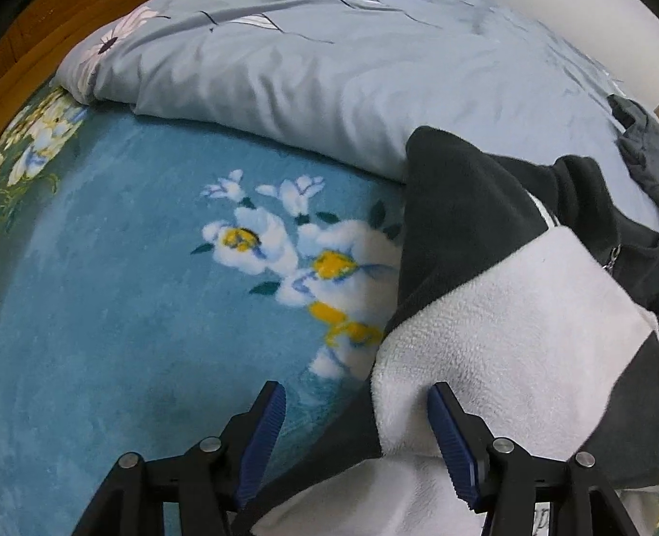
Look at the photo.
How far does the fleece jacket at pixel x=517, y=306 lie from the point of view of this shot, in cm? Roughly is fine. 11 cm
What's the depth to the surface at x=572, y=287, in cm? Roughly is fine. 13 cm
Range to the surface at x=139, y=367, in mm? 154 mm
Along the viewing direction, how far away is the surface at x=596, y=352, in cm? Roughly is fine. 12 cm
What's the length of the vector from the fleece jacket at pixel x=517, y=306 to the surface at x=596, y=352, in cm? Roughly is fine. 8 cm
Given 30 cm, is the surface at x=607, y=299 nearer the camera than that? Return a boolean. true
